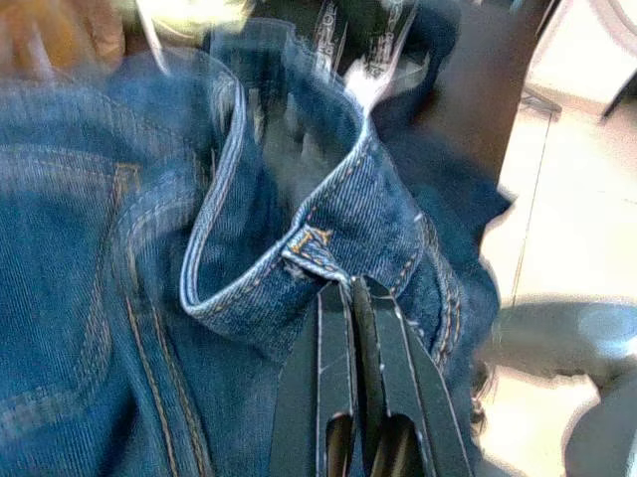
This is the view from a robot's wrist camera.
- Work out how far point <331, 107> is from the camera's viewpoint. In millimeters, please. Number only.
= 163
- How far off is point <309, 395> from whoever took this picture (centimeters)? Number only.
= 6.9
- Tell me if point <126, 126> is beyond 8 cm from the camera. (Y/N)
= Y
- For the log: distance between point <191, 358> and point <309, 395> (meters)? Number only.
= 0.093
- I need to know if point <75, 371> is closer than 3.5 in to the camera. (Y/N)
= N
